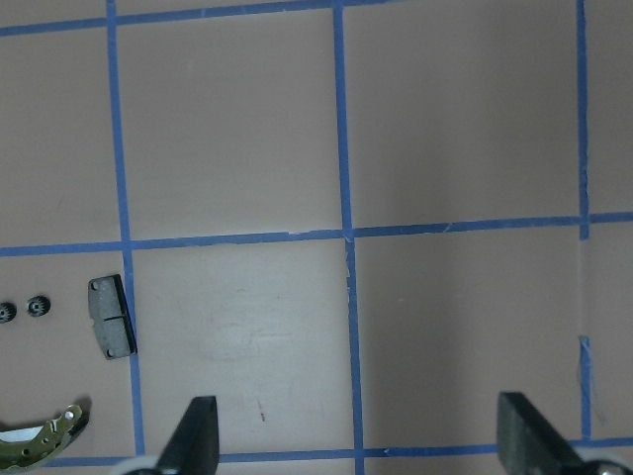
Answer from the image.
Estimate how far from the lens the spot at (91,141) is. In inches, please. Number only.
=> 19.4
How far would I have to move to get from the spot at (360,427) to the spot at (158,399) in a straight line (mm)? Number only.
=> 223
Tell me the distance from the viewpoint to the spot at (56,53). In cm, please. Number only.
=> 49.1
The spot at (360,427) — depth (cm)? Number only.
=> 49.5
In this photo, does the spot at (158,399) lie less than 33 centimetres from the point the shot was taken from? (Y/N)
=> N
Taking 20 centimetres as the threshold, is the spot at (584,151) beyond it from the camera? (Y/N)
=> Y
